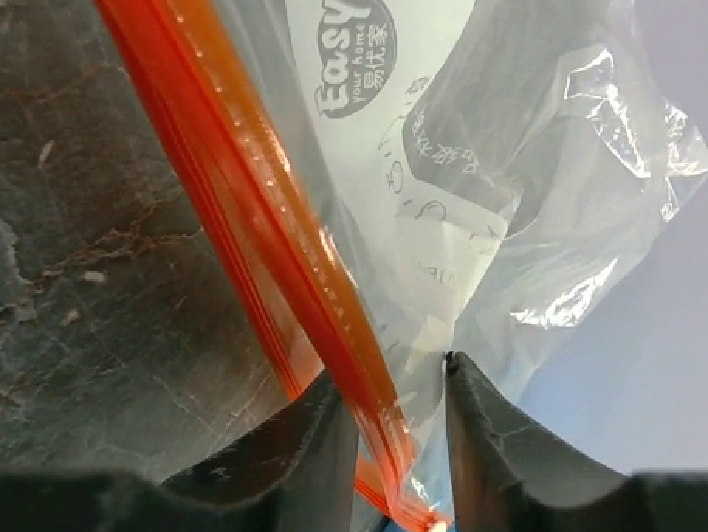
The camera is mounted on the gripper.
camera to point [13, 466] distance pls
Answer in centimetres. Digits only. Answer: 10
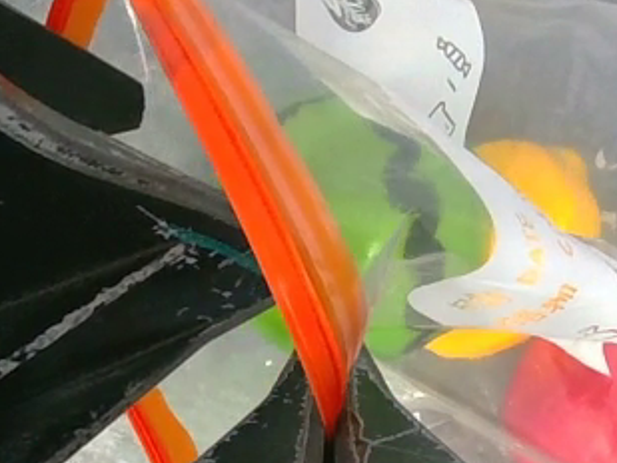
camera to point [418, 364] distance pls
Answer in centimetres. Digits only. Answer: 30
